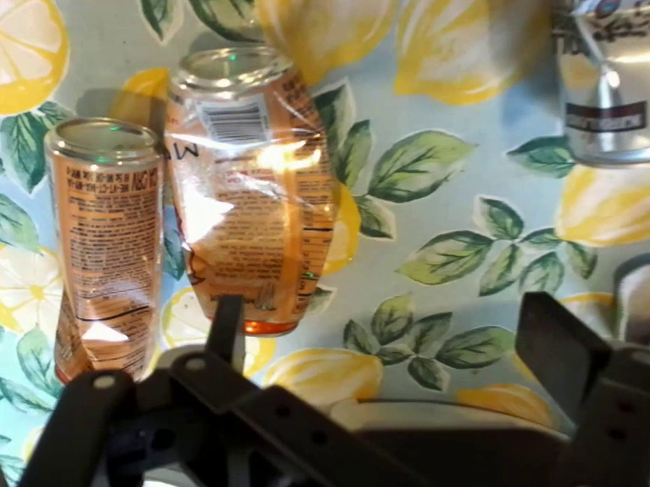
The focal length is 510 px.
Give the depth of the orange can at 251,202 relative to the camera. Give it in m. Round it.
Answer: 0.25 metres
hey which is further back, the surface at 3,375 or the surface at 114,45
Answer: The surface at 3,375
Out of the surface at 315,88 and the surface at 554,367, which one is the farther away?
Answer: The surface at 315,88
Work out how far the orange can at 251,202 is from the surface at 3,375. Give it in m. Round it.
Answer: 0.25 metres
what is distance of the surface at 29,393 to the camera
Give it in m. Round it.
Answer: 0.36 metres
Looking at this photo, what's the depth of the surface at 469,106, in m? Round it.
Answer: 0.27 metres
